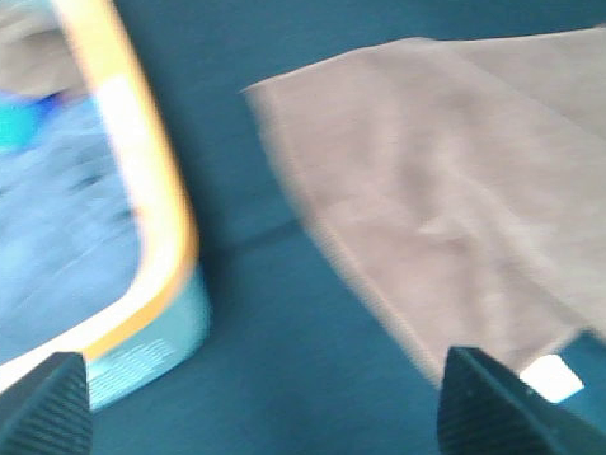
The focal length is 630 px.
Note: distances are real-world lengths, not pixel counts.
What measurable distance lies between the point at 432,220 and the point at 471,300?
0.233 feet

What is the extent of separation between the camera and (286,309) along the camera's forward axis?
49.4 centimetres

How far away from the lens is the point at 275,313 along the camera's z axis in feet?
1.615

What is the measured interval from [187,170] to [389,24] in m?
0.236

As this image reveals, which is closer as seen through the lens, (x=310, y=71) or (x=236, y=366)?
(x=236, y=366)

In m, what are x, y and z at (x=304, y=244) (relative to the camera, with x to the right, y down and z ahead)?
(0.001, 0.014, 0.514)

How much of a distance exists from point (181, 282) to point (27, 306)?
16.1 cm

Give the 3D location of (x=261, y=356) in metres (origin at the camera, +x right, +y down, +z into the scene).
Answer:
(-0.032, 0.099, 0.479)

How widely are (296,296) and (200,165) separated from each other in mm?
145

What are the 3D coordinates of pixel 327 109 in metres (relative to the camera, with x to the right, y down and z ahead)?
(0.021, -0.105, 0.563)

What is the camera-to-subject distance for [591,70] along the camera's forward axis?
0.573 m

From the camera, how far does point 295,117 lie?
56.0 cm

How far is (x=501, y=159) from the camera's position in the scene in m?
0.540

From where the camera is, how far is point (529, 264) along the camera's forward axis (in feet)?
1.650

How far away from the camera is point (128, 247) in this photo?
0.415 meters

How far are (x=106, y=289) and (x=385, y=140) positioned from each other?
0.273m

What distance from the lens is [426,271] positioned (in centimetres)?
50.4

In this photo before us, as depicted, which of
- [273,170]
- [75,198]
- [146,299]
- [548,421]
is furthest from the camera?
[273,170]

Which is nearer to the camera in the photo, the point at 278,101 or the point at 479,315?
the point at 479,315

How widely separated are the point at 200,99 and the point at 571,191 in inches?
12.79

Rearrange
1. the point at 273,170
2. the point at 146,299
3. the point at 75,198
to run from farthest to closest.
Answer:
the point at 273,170, the point at 75,198, the point at 146,299

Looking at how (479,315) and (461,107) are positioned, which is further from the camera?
(461,107)

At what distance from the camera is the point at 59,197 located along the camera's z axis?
439 mm
